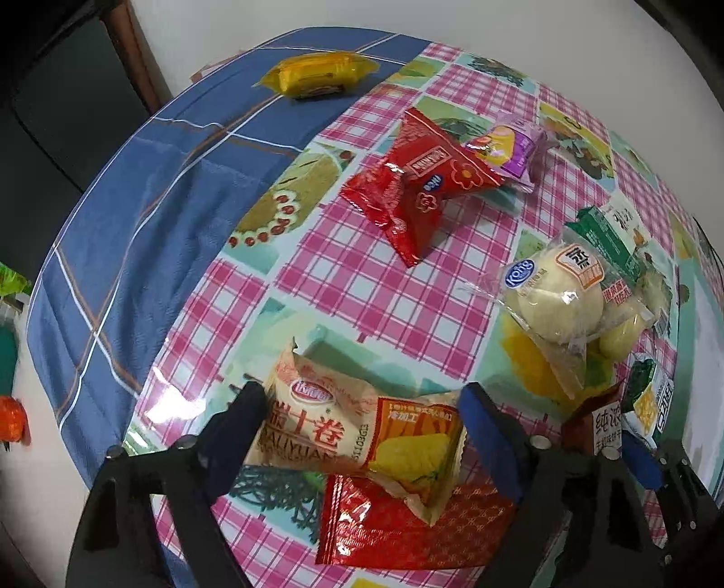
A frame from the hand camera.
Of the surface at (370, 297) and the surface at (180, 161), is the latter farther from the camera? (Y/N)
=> Y
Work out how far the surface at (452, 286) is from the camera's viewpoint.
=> approximately 15.7 cm
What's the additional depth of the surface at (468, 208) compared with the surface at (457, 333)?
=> approximately 2.5 cm
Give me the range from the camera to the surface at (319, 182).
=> approximately 18.0 cm
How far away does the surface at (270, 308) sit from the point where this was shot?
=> approximately 15.3 cm
